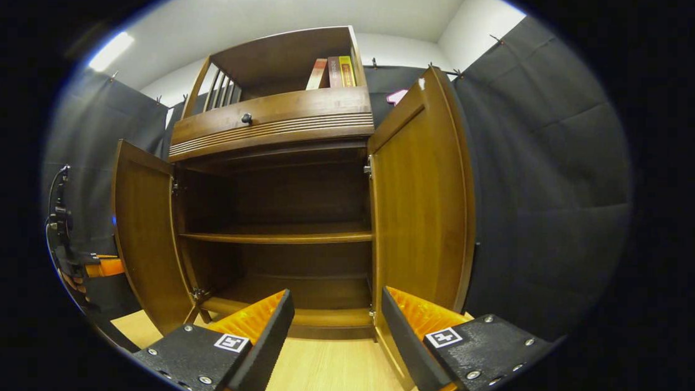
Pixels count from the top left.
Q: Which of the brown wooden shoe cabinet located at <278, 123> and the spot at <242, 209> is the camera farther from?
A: The spot at <242, 209>
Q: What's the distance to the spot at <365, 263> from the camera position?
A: 84.3 cm
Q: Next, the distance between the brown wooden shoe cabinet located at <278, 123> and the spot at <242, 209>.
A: 57.8 cm
